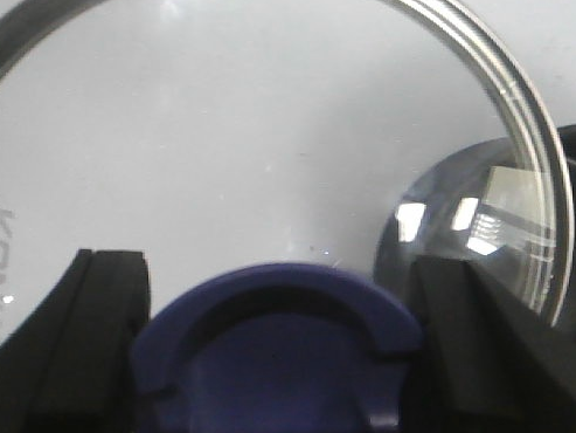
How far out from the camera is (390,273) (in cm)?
31.7

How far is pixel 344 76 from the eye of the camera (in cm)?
30.7

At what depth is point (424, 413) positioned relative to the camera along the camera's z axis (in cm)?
9.3

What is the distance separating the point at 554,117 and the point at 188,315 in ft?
0.923

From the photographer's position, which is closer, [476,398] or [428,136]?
[476,398]

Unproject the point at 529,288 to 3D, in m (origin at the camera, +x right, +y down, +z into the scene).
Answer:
(0.070, 0.021, 0.172)

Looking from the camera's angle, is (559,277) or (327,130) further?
(327,130)

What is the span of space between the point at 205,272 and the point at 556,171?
201mm

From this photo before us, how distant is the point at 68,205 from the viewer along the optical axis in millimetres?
311

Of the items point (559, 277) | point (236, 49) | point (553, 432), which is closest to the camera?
point (553, 432)

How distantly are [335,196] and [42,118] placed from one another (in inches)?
6.49

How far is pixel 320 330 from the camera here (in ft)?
0.317

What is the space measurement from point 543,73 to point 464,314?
25.6cm

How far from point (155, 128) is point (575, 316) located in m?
0.249

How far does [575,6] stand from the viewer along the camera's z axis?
306 millimetres

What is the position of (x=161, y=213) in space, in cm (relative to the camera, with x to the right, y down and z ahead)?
(-6.9, -0.2, 31.3)

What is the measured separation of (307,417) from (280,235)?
225 mm

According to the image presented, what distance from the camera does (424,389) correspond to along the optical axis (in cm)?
9.4

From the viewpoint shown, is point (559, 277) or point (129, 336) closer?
point (129, 336)

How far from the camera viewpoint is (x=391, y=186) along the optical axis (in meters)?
0.316

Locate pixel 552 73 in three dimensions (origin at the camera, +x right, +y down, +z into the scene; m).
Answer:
(0.143, -0.078, 0.310)

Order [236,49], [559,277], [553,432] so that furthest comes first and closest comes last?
1. [236,49]
2. [559,277]
3. [553,432]

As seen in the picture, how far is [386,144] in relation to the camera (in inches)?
12.32
